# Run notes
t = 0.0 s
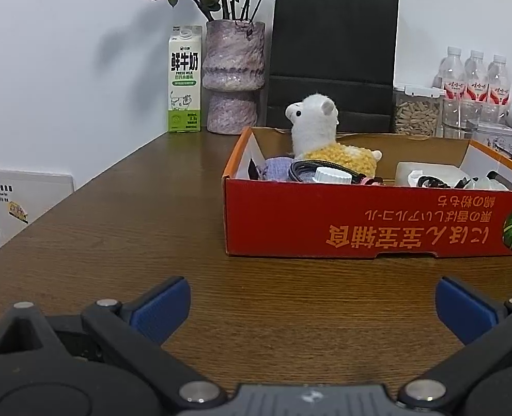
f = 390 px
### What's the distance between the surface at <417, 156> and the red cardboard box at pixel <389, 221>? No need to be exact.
Just about 10 inches.

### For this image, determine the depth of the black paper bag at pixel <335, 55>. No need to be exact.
It's about 28 inches away.

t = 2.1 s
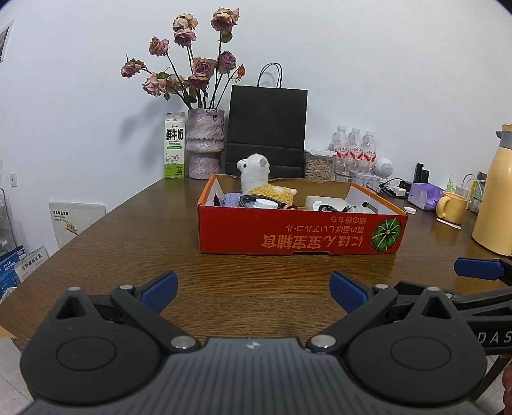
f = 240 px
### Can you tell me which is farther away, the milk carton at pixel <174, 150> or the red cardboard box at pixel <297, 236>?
The milk carton, I'd say.

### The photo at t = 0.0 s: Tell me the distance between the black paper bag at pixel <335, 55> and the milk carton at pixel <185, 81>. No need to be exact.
Roughly 13 inches in a straight line.

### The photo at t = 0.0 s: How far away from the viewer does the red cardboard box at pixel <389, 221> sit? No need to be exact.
About 12 inches from the camera.

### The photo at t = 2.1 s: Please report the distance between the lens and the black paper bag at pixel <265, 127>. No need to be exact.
29 inches.

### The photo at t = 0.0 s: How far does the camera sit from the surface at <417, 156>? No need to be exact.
Maybe 20 inches.

